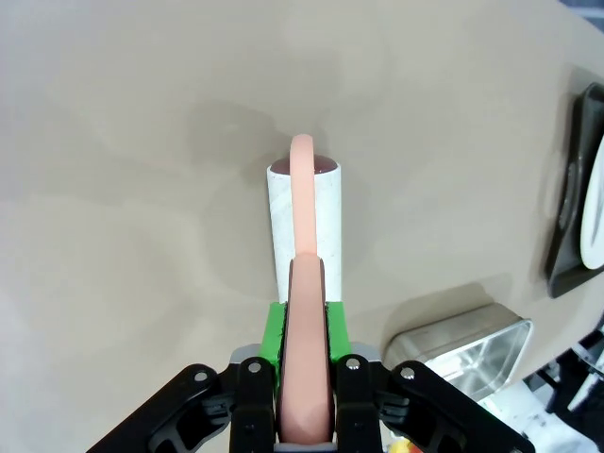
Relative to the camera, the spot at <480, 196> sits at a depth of 11.4 inches.
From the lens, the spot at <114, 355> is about 9.4 inches away.
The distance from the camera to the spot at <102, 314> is 8.8 inches.
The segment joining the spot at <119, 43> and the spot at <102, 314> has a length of 7.5 inches.
